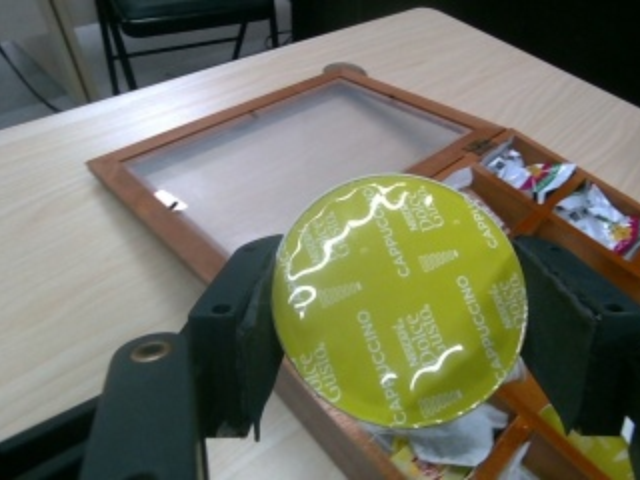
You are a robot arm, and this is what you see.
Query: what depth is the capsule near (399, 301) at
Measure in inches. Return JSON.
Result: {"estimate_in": 3.3}
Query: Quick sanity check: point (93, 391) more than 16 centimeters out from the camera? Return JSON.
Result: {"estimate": true}
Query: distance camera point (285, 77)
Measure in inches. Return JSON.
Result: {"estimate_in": 18.1}
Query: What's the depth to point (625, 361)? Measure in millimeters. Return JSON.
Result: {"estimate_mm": 65}
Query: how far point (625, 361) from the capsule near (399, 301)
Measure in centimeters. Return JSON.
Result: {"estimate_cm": 3.9}
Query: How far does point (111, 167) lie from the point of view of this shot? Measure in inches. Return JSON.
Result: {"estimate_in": 12.7}
